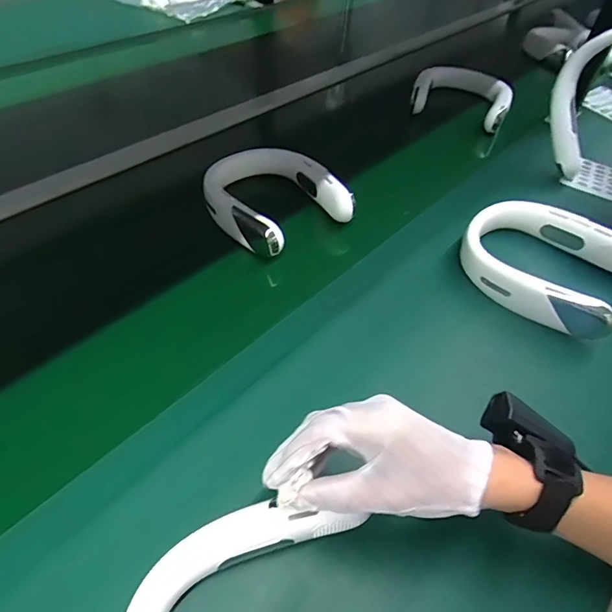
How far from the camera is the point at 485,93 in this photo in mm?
976

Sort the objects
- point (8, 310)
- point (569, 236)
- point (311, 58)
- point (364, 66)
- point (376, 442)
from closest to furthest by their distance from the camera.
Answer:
point (376, 442), point (569, 236), point (8, 310), point (364, 66), point (311, 58)

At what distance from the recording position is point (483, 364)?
63.3cm

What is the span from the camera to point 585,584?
339 mm

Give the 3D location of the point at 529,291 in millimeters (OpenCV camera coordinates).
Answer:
(263, -17, 521)

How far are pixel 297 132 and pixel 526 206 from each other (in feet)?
3.39

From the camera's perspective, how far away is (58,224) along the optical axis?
109.5cm

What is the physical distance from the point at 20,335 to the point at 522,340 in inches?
45.36

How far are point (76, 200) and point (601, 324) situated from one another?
3.641 feet

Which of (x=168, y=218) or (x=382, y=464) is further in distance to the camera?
(x=168, y=218)

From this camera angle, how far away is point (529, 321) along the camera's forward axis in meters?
0.55

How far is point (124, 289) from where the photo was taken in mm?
1199

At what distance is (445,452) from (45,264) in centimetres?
112.2

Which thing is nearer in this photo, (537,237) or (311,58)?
(537,237)

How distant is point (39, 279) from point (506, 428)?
1.15m

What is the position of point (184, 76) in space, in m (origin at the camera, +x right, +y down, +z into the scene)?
(-0.340, -0.640, 1.240)

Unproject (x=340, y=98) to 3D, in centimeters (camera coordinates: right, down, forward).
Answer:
(16.0, -95.8, 205.1)

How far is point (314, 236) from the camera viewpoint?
69.0 cm

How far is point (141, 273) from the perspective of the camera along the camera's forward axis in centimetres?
119.5

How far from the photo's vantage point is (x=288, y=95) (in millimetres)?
1389

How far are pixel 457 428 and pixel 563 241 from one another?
0.32m

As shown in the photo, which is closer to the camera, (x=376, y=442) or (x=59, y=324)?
(x=376, y=442)

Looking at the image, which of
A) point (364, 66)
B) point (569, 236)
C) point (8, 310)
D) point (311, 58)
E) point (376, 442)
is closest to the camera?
point (376, 442)
